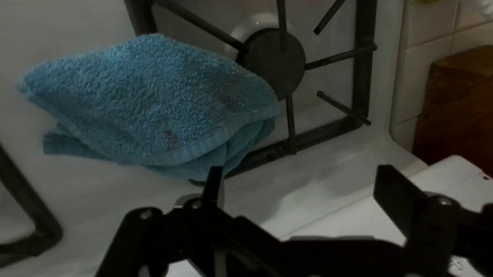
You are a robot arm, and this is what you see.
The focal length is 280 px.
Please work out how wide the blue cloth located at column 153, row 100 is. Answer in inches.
About 5.1 inches
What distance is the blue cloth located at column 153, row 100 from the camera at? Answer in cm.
About 24.0 centimeters
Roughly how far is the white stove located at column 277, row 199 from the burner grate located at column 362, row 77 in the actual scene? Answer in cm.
About 20.4 centimeters
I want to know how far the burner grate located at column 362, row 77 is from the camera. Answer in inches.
About 15.0 inches
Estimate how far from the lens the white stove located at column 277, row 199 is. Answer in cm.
About 39.7 centimeters
